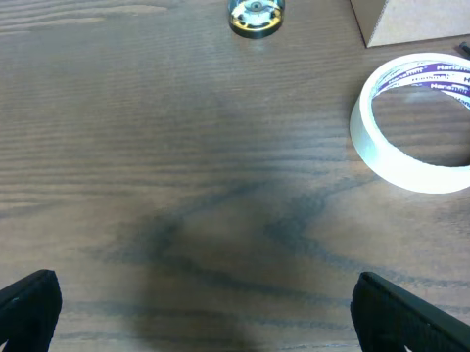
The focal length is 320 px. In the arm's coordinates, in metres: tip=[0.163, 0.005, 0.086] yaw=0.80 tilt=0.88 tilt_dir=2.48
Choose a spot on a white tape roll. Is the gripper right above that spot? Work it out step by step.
White tape roll: pixel (436, 121)
Going straight down, the gripper lands at: (223, 302)
Gap right in the image ~ 0.146 m
Gap up in the image ~ 0.112 m
Image right, in the arm's axes = (cos(yaw), sin(yaw)) = (cos(0.80), sin(0.80)) = (0.697, 0.717)
Image up, in the arm's axes = (-sin(yaw), cos(yaw)) = (-0.717, 0.697)
Move = gap right * image right + gap up * image up = 0.146 * (0.697, 0.717) + 0.112 * (-0.717, 0.697) = (0.021, 0.183) m
Target = tip + move = (0.163, 0.005) + (0.021, 0.183) = (0.184, 0.188) m
Length of the move = sqrt(0.021**2 + 0.183**2) = 0.184 m
Lined up (within 0.02 m)? 0.184 >= 0.02, so no
